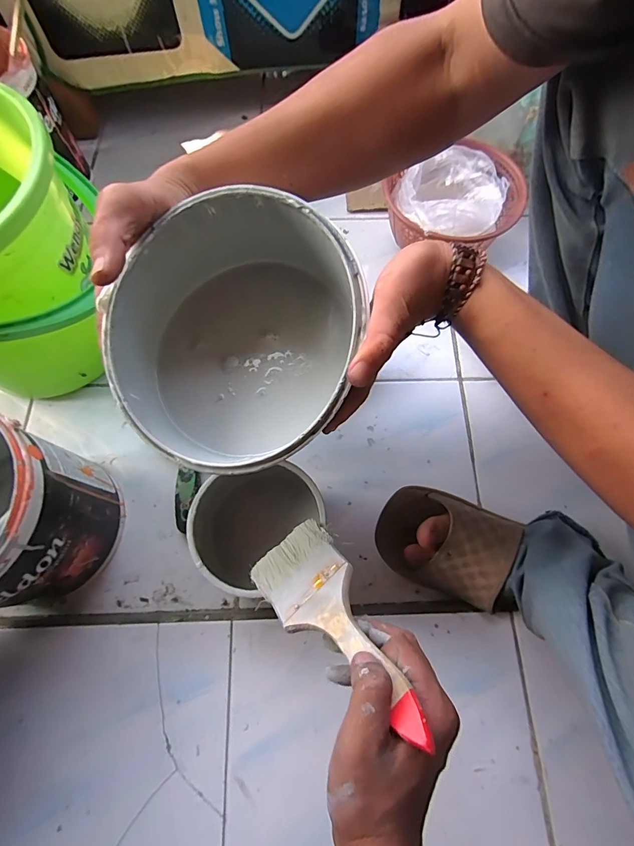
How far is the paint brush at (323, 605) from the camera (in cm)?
28.2
